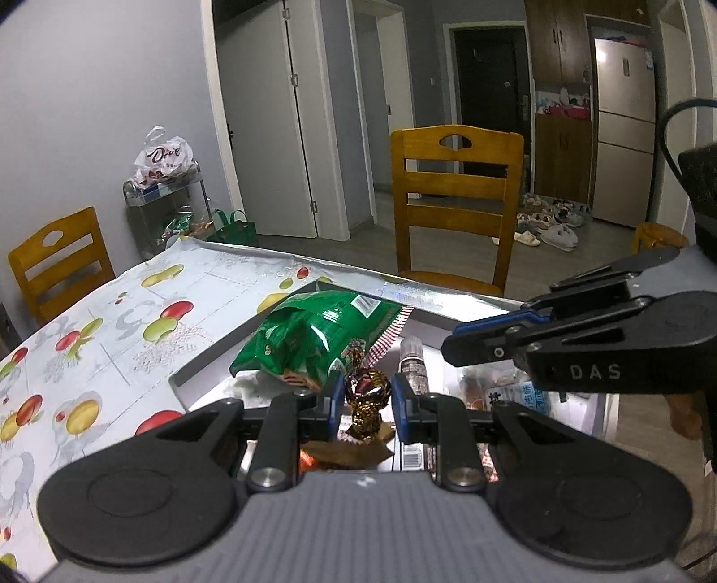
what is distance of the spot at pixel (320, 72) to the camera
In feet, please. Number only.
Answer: 6.1
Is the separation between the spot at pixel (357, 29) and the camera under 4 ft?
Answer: No.
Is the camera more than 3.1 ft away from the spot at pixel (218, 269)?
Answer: No.
